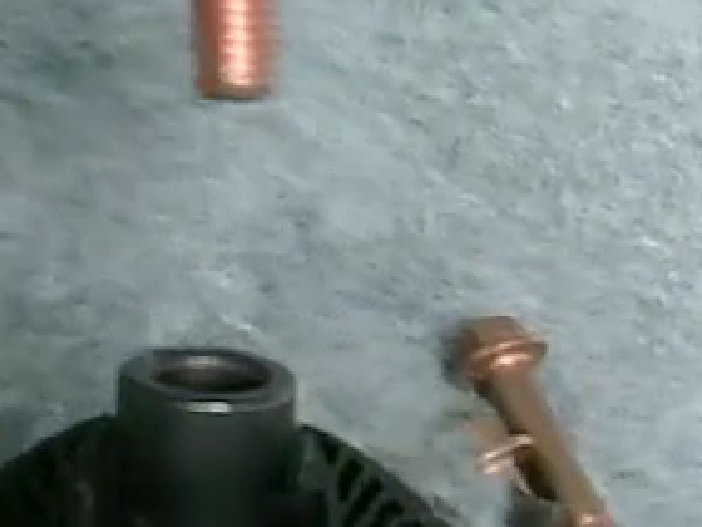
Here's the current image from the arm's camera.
Taking depth into account, the black sleeve at (196, 500) and the spot at (116, 154) are 15.2 cm apart.
Comparing the black sleeve at (196, 500) with the spot at (282, 171), the object at greater depth is the spot at (282, 171).
Seen from the camera, the spot at (126, 247) lies at a depth of 23.5 cm.
Along the camera's viewing axis, the spot at (99, 465) is 11.5 cm out.
